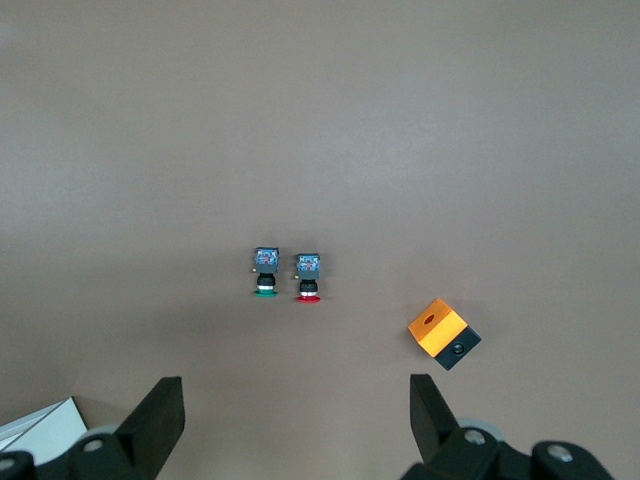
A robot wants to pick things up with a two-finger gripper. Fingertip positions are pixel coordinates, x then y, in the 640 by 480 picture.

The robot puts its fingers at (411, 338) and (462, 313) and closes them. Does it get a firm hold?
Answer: Yes

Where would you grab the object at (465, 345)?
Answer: [[424, 353], [462, 311]]

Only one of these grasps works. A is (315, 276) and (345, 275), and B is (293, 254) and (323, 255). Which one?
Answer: B

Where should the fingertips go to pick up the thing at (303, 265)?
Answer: [[293, 276], [325, 276]]

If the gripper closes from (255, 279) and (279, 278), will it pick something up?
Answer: Yes

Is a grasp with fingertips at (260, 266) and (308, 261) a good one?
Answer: No

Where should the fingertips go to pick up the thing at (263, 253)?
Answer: [[252, 270], [284, 270]]

